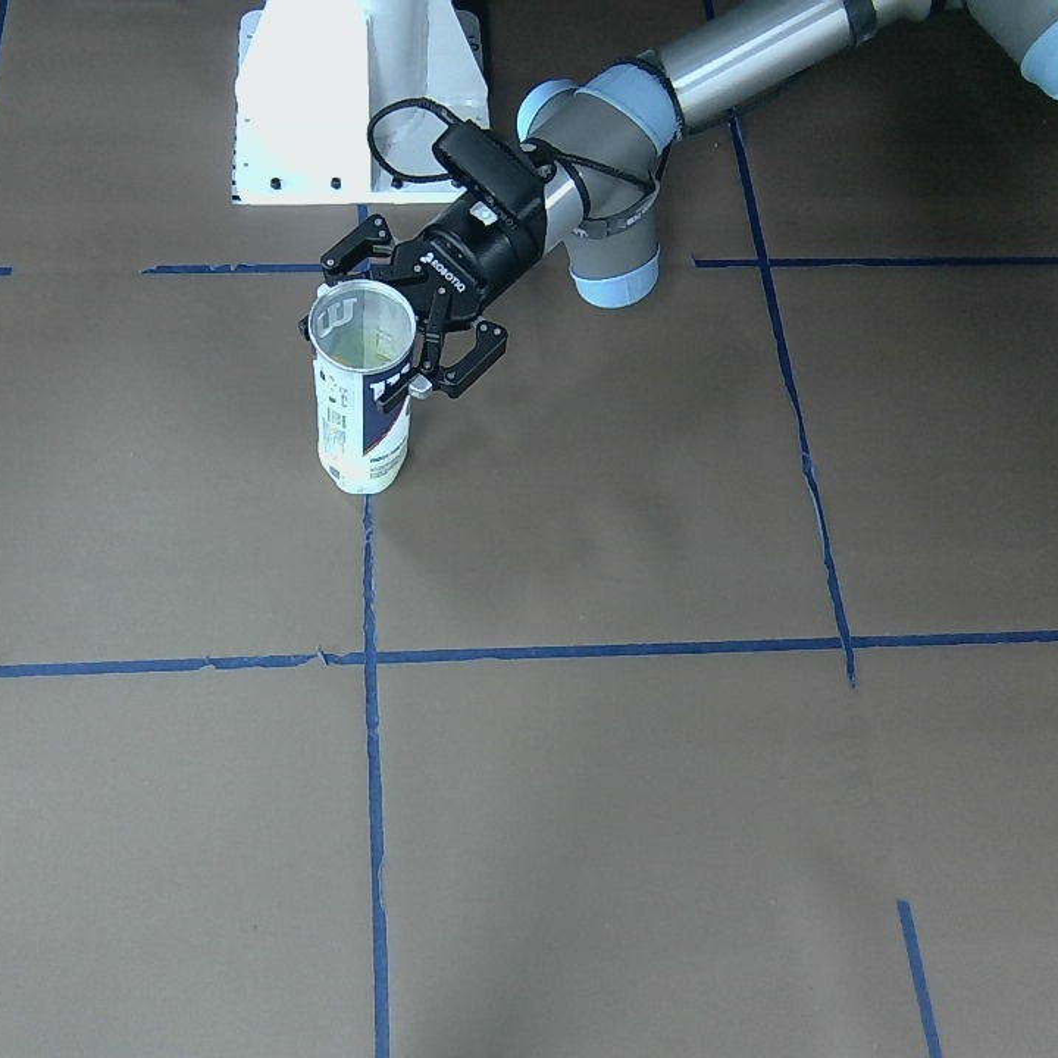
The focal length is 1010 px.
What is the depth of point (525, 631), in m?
0.848
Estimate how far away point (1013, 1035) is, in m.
0.741
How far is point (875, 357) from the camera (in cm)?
97.5
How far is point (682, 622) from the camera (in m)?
0.856
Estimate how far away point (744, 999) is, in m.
0.739
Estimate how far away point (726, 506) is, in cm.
90.7
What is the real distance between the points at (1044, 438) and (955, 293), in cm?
17.2
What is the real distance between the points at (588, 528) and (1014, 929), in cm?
44.7
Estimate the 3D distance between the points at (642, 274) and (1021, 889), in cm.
57.5
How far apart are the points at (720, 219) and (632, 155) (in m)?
0.310
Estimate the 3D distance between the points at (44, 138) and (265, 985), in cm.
83.8
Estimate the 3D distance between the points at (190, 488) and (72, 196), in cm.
35.6
